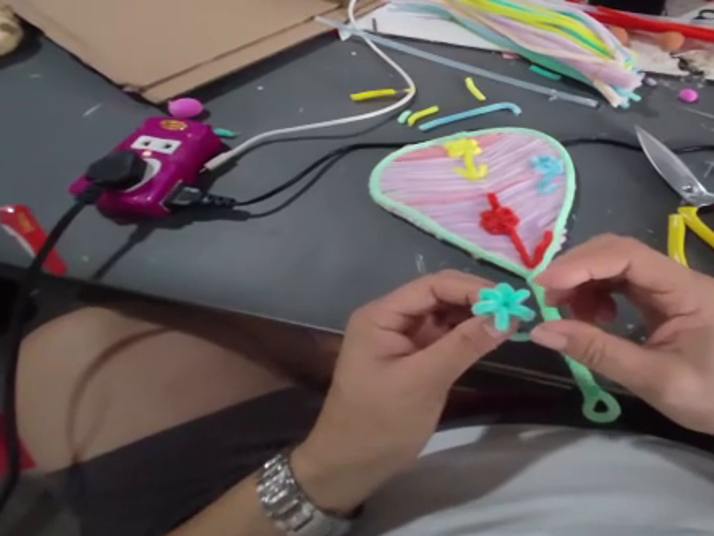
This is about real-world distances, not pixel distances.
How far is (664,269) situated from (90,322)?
1.317 ft

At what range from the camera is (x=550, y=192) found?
36.6cm

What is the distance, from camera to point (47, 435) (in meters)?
0.443

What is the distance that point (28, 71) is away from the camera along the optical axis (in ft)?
1.769

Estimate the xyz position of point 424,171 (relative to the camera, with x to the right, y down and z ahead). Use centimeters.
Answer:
(4.9, -9.6, 39.9)

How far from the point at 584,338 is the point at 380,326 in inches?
3.92

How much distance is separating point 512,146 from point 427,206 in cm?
9.5

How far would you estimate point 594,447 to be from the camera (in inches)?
12.59

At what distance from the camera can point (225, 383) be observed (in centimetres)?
44.3

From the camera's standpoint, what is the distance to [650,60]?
15.93 inches

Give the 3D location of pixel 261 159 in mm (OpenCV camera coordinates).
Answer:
(-75, -113, 436)

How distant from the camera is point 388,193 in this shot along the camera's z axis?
0.397 metres

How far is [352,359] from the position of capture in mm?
279

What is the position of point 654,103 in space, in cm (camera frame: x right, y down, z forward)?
(25.7, -18.3, 39.3)

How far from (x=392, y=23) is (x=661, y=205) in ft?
1.148

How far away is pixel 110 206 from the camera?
1.369ft
